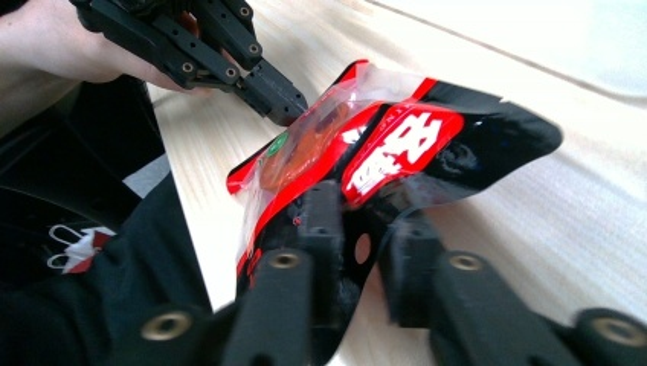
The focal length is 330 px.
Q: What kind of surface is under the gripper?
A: It is a light-coloured tabletop that looks like wood.
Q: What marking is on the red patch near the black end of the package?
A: Bold white lettering or characters
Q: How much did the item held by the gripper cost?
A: The photo doesn't show a price, so I can't tell how much it cost.
Q: Is the point at [363, 194] further away from the camera than the point at [621, 166]? Return a boolean.
A: false
